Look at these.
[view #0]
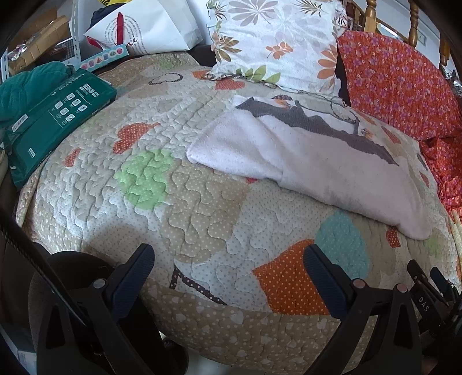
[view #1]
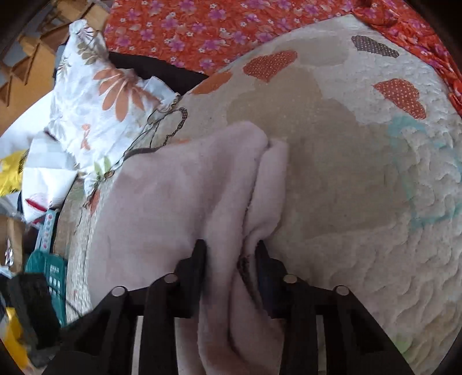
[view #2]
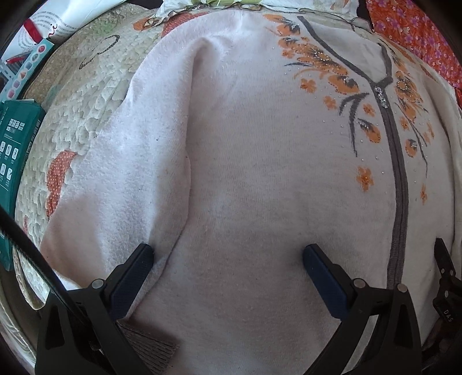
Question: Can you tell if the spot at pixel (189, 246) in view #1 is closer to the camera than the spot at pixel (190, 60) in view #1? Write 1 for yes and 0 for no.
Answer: 1

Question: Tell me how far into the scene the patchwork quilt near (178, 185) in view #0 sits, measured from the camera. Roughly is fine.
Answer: 0.20 m

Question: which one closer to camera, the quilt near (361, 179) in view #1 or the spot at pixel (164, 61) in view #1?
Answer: the quilt near (361, 179) in view #1

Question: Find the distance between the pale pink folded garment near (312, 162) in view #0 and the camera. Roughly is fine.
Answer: 0.21 m

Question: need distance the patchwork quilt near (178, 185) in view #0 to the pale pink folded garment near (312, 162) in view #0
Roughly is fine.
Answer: 0.17 m

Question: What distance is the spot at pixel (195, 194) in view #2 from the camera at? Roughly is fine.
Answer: 0.12 m

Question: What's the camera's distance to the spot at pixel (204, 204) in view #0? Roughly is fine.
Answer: 0.19 m

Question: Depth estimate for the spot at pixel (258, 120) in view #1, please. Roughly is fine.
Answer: 0.16 m

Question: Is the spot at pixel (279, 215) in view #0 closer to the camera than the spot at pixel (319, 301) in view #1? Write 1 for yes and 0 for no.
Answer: 0

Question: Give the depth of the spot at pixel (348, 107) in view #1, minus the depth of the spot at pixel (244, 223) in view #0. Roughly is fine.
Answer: -0.07 m

